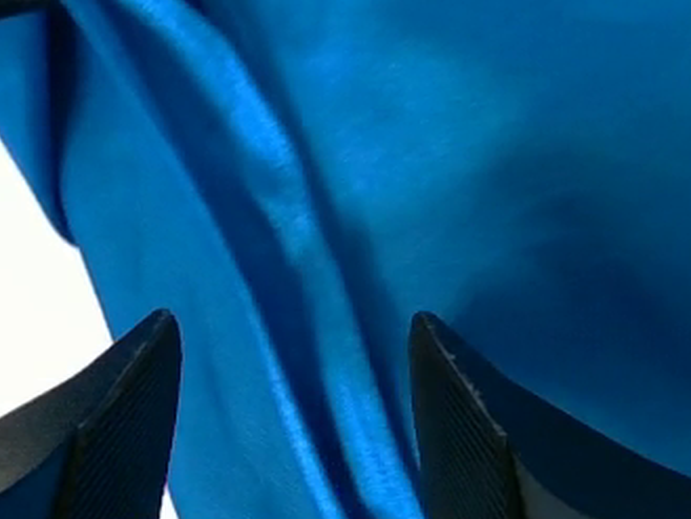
nearer of the napkin at (536,80) and the spot at pixel (101,11) ... the napkin at (536,80)
depth reading for the spot at pixel (238,457) ... 19.2 cm
sensor-to-spot at pixel (38,436) distance ... 8.6 cm
the spot at pixel (360,457) camera range ... 17.0 cm
depth to the spot at pixel (660,414) ... 13.3 cm
